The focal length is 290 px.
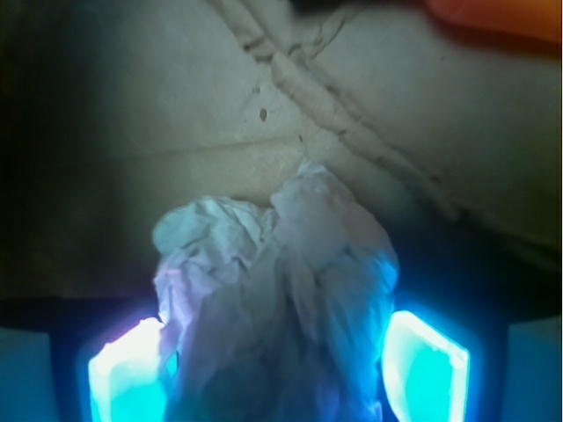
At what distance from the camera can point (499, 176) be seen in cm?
8.1

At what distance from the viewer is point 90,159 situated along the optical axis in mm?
99

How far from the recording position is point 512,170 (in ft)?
0.259

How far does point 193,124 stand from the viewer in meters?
0.094

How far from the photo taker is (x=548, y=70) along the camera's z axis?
0.071 m

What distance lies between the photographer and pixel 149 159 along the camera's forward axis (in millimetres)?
97
